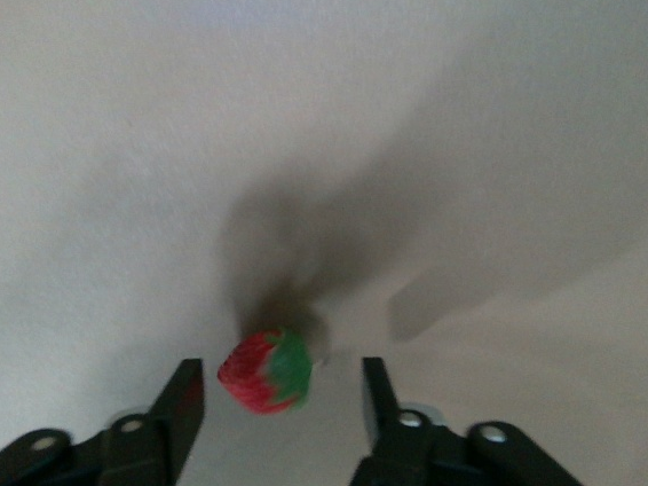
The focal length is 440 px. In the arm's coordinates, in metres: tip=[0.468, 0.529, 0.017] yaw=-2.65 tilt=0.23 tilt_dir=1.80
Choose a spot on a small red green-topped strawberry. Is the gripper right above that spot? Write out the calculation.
Small red green-topped strawberry: pixel (266, 370)
Where the gripper would land: (282, 375)
Offset right in the picture ≈ -0.004 m
Offset up in the picture ≈ 0.011 m
Picture right, in the arm's axes = (cos(yaw), sin(yaw)) = (cos(-2.65), sin(-2.65)) = (-0.882, -0.472)
Picture up, in the arm's axes = (-sin(yaw), cos(yaw)) = (0.472, -0.882)
Move = offset right * picture right + offset up * picture up = -0.004 * (-0.882, -0.472) + 0.011 * (0.472, -0.882) = (0.009, -0.008) m
Goal = tip + move = (0.468, 0.529) + (0.009, -0.008) = (0.477, 0.521) m
Distance to move = sqrt(0.009^2 + (-0.008)^2) = 0.012 m
Lined up (within 0.02 m)? 0.012 < 0.02, so yes
